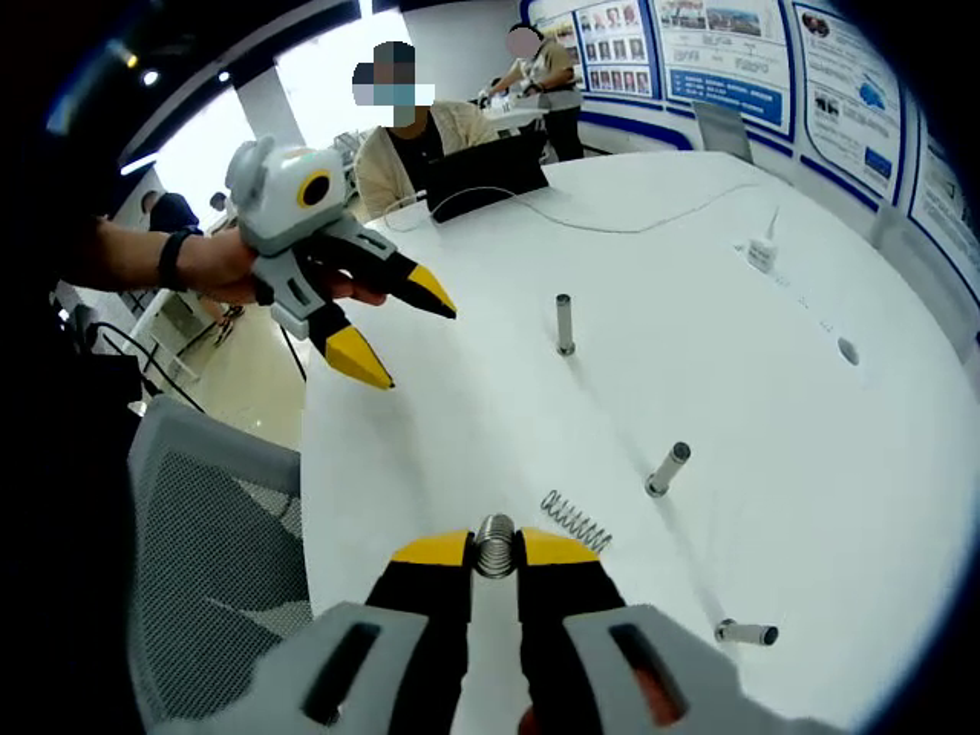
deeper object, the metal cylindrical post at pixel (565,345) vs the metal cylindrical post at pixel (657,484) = The metal cylindrical post at pixel (565,345)
